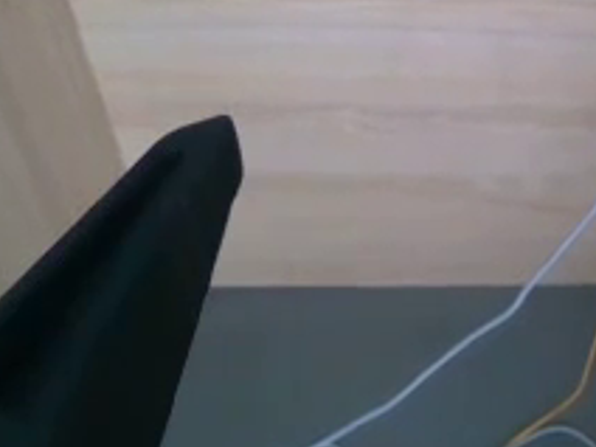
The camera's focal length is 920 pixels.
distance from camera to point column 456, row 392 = 111.3 centimetres
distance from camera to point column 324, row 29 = 94.5 centimetres
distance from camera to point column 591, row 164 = 102.9 centimetres
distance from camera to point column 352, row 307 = 120.2 centimetres
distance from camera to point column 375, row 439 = 109.8 centimetres
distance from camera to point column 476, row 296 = 118.1 centimetres
